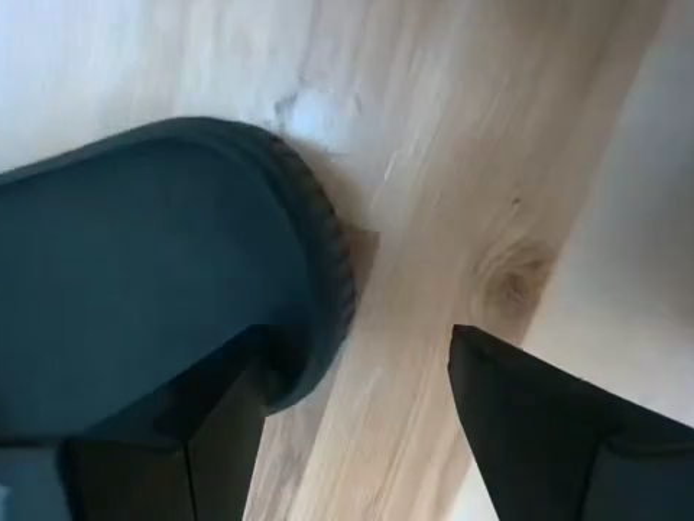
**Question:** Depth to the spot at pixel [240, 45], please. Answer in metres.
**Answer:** 0.117 m

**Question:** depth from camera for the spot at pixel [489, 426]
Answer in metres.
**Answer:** 0.086 m

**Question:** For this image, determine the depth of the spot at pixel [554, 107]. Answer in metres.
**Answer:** 0.110 m

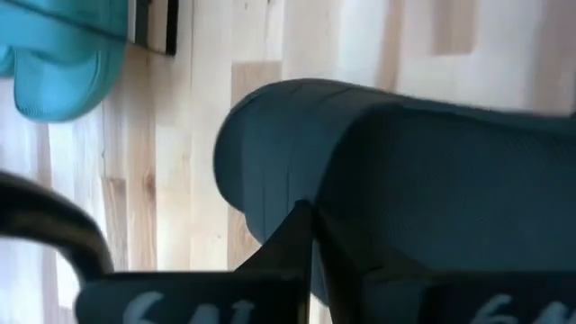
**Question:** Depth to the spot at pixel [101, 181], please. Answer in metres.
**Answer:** 0.326 m

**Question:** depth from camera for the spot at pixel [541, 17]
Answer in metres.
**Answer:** 0.160 m

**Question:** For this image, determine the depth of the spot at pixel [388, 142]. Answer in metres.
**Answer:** 0.122 m

